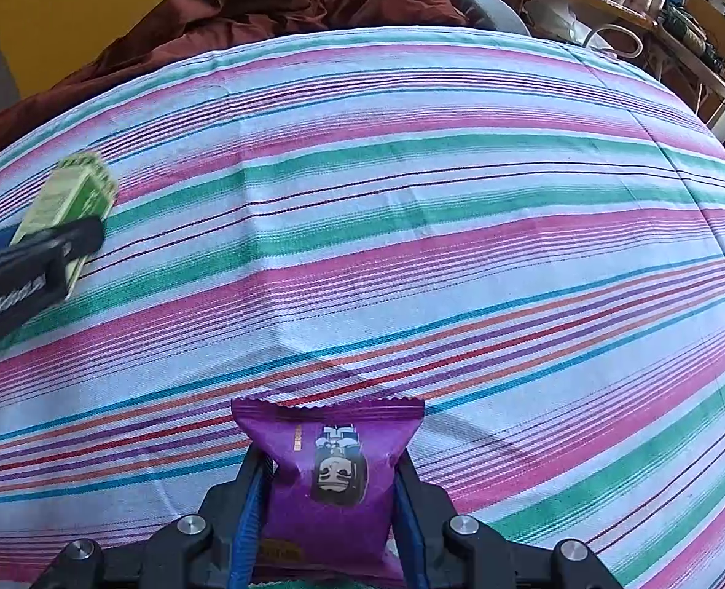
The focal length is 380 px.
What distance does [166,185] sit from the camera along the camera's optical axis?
172mm

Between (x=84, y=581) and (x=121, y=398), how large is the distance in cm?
9.2

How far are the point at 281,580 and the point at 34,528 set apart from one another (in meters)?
0.115

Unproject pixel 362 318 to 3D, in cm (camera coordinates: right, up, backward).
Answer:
(0.0, -0.9, -14.4)

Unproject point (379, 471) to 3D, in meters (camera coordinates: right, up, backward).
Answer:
(0.005, -0.045, -0.090)

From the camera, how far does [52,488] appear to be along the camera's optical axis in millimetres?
100

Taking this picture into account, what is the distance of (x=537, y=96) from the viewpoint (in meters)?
0.231

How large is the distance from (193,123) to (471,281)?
0.593 ft

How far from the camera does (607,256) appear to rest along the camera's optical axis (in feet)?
0.549

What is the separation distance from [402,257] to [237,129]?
4.79 inches

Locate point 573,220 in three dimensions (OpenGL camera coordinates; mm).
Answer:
(112, 43, -176)

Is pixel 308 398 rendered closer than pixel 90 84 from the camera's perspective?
Yes

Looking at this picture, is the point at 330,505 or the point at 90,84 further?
the point at 90,84

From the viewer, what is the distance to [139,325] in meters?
0.137

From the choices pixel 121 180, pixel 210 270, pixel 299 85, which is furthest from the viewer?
pixel 299 85

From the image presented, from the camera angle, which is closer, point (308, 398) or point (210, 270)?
point (308, 398)

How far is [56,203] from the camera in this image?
5.22 inches

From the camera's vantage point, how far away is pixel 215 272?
0.494 feet

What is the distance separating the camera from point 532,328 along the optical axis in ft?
0.478

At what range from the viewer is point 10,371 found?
0.121 metres

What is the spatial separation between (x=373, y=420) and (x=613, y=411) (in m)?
0.109

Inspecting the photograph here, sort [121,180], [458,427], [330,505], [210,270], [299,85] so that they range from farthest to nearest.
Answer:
[299,85]
[121,180]
[210,270]
[458,427]
[330,505]

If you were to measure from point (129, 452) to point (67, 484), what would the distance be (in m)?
0.035
